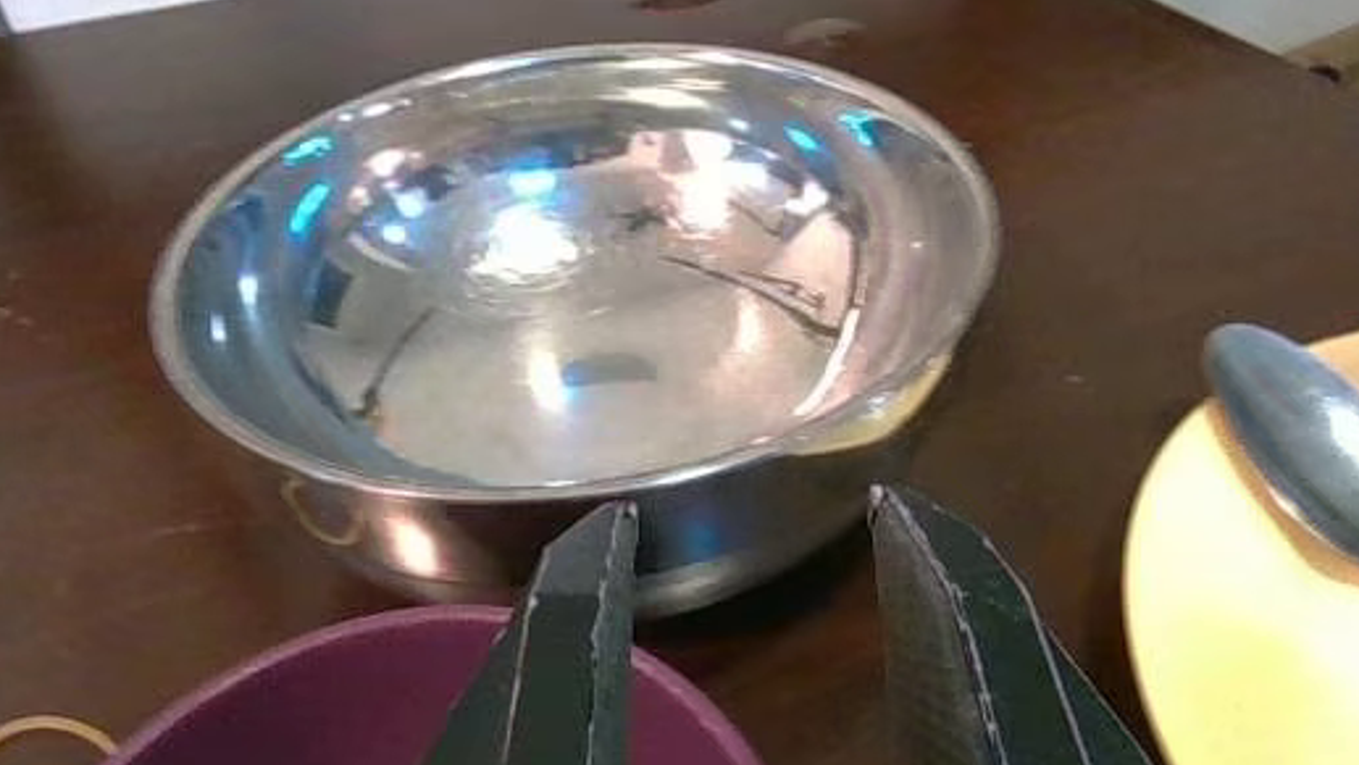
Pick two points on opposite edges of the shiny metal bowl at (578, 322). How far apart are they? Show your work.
True size: about 17.0 cm
Edges: (154, 297), (951, 345)
Size in the image = sqrt((951 - 154)^2 + (345 - 297)^2) = 798 px
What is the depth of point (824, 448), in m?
0.196
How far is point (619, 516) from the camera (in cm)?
10.2
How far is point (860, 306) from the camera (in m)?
0.263
